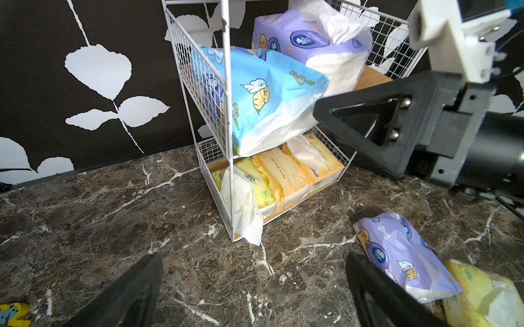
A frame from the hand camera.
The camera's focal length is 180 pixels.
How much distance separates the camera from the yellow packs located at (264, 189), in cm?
about 36.0 centimeters
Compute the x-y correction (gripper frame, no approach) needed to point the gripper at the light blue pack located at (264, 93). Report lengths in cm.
0.7 centimeters to the right, 6.1 centimeters up
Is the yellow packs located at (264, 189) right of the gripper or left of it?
right
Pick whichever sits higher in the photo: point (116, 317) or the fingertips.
the fingertips
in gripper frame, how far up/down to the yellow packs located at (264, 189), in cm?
12.4 centimeters down
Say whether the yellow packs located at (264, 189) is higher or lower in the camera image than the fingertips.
higher
